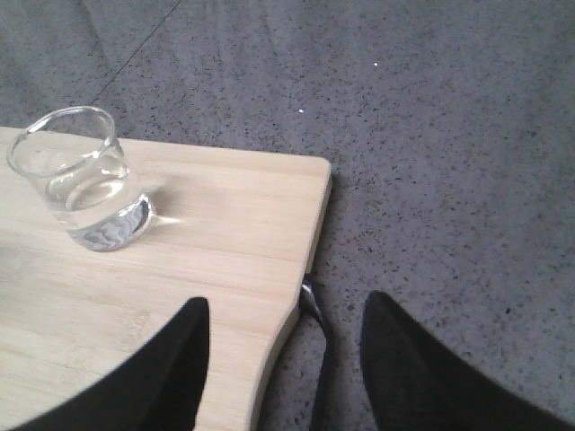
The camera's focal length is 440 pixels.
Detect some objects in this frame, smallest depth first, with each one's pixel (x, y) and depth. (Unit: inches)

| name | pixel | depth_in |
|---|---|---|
| black strap | [308, 303] | 7.9 |
| wooden cutting board | [237, 230] | 9.1 |

